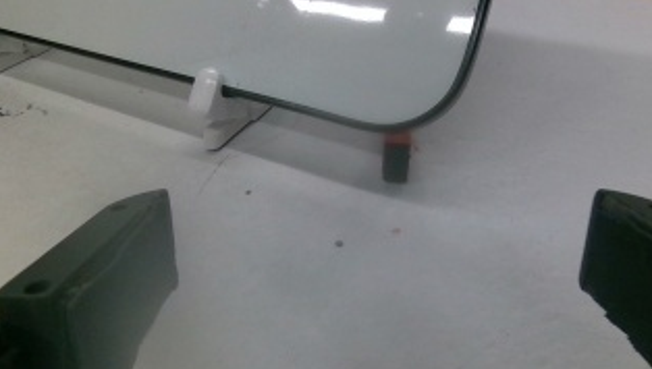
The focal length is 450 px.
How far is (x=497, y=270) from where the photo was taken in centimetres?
16.3

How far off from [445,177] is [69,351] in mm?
163

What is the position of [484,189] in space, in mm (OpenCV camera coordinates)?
(68, 2, 191)

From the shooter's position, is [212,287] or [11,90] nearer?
[212,287]

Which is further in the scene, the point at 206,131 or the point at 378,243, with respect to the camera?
the point at 206,131

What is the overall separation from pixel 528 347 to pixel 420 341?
1.34 inches

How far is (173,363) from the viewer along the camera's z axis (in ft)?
0.466

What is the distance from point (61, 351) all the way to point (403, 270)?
0.121 m

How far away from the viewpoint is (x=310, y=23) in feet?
0.605

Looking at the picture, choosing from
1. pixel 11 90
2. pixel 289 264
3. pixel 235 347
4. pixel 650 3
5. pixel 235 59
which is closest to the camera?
pixel 235 347

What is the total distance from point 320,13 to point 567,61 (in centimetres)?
16.6

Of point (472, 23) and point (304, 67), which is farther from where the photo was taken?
point (304, 67)

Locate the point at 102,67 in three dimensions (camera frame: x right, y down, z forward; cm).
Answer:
(-13.3, -7.0, 27.0)

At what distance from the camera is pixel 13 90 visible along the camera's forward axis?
0.841ft

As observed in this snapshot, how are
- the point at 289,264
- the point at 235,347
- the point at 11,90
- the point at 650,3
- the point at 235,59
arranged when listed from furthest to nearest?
the point at 650,3
the point at 11,90
the point at 235,59
the point at 289,264
the point at 235,347

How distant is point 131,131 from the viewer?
0.225 meters

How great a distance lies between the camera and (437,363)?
13.9 cm

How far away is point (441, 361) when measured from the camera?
5.50 inches

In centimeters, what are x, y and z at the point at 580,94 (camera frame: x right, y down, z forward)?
(13.7, -4.9, 23.9)

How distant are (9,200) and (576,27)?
333mm

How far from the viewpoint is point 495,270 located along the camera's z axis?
0.163m

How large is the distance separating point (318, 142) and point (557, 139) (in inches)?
4.51

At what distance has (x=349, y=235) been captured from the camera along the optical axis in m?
0.176
